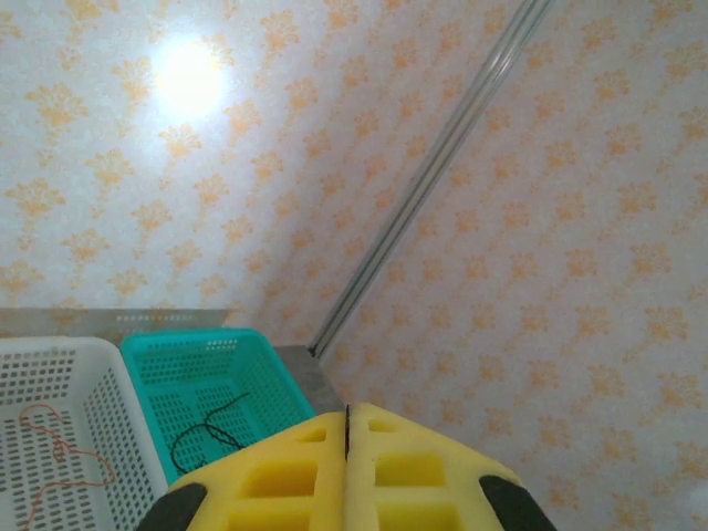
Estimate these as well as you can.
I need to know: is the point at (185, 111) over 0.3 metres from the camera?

Yes

